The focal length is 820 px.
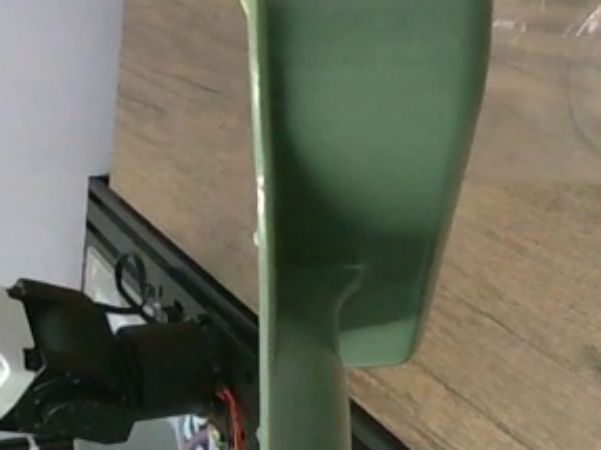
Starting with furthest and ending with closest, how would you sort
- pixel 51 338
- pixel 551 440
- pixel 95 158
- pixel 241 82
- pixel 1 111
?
pixel 95 158 → pixel 1 111 → pixel 241 82 → pixel 51 338 → pixel 551 440

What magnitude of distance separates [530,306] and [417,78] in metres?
0.252

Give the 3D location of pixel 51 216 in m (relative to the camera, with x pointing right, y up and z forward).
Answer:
(-0.238, 0.007, 0.785)

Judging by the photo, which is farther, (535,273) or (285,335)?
(535,273)

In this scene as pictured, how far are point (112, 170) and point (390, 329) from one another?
639 millimetres

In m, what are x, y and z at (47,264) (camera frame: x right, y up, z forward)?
(-0.248, -0.040, 0.798)

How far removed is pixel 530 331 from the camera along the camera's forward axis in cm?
31.9

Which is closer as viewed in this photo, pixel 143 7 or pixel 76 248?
pixel 143 7

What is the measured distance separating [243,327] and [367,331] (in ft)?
1.330

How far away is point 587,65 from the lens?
29.8cm

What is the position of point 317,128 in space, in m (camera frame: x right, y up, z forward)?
(0.002, 0.010, 0.088)

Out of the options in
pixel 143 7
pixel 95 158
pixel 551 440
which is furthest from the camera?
pixel 95 158

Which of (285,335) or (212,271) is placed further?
(212,271)

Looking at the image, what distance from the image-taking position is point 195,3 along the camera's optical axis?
1.884ft

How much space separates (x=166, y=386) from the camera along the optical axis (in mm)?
503

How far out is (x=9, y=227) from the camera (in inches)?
30.26

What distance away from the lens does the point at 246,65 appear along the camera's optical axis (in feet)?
1.694

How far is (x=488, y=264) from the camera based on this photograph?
1.114 feet

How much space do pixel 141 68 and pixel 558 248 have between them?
0.442m

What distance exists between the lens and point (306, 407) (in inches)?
3.44

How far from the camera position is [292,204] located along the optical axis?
0.095 meters

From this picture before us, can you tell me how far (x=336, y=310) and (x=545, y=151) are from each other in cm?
23.6
